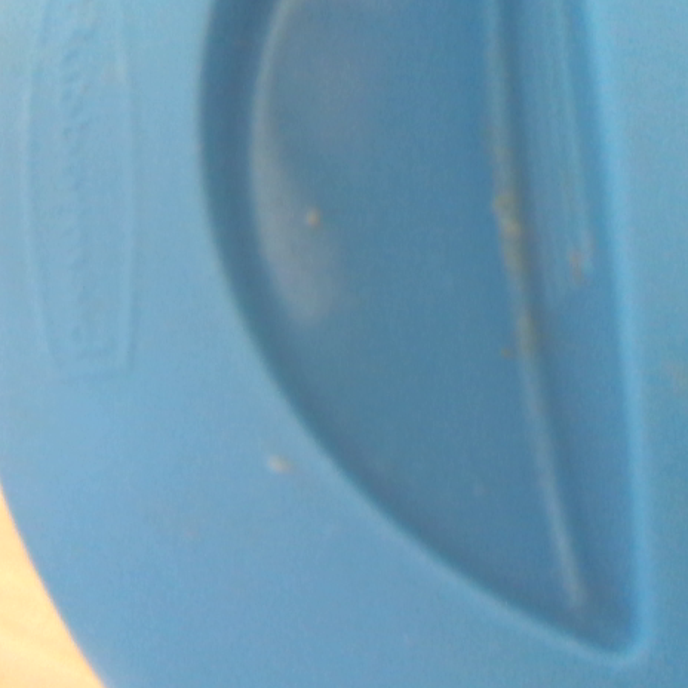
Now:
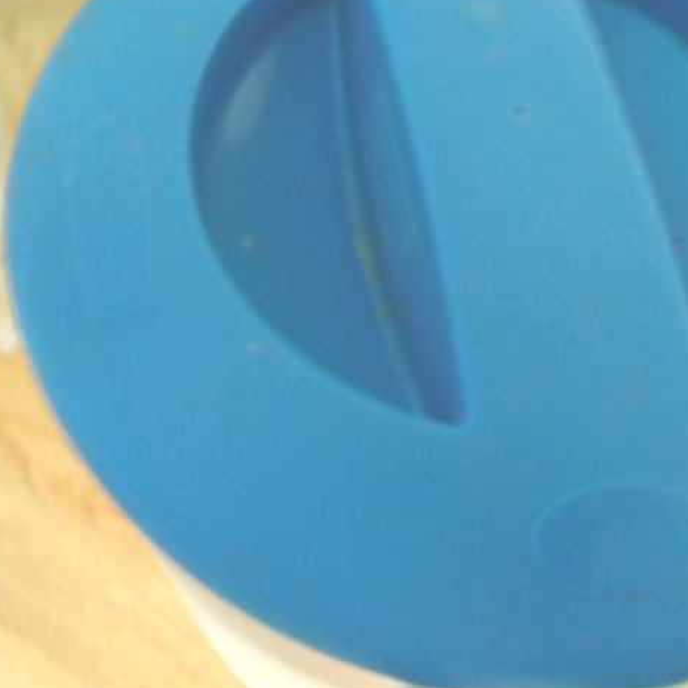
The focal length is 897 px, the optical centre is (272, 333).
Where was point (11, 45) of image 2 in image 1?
out of view
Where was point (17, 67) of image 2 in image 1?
out of view
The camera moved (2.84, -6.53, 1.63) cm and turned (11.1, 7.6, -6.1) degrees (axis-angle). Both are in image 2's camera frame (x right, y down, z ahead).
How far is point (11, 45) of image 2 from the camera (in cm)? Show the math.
Match in image 1: out of view, so can't triangulate
Depth by eye ≈ 45.6 cm
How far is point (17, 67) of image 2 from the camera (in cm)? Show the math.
Match in image 1: out of view, so can't triangulate
Depth by eye ≈ 45.3 cm
